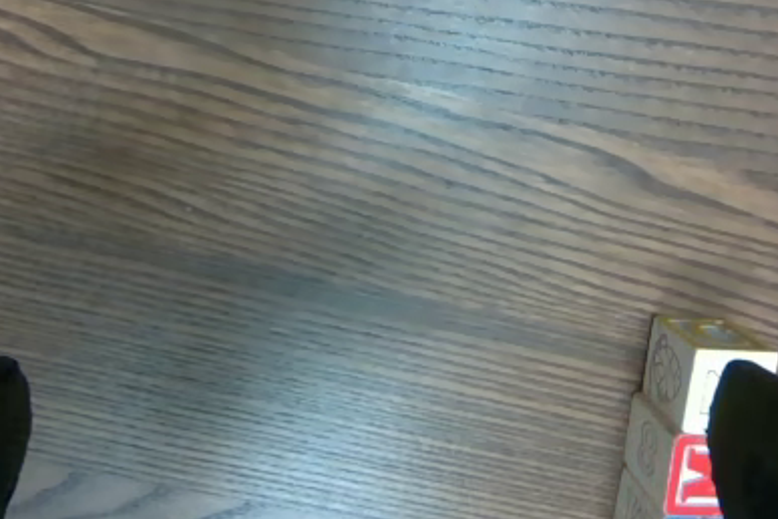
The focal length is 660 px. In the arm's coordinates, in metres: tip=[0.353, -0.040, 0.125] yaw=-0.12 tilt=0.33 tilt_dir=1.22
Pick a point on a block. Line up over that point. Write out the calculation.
Block: pixel (694, 344)
Going straight down, the gripper lands at: (327, 212)
Offset right in the picture ≈ 0.122 m
Offset up in the picture ≈ -0.041 m
Picture right, in the arm's axes = (cos(yaw), sin(yaw)) = (cos(-0.12), sin(-0.12)) = (0.993, -0.120)
Picture up, in the arm's axes = (-sin(yaw), cos(yaw)) = (0.120, 0.993)
Move = offset right × picture right + offset up × picture up = 0.122 × (0.993, -0.120) + (-0.041) × (0.120, 0.993) = (0.116, -0.055) m
Goal = tip + move = (0.353, -0.040) + (0.116, -0.055) = (0.469, -0.095) m
Length of the move = √(0.116² + (-0.055)²) = 0.128 m
Lined up before the move (within 0.02 m)? 0.128 ≥ 0.02, so no
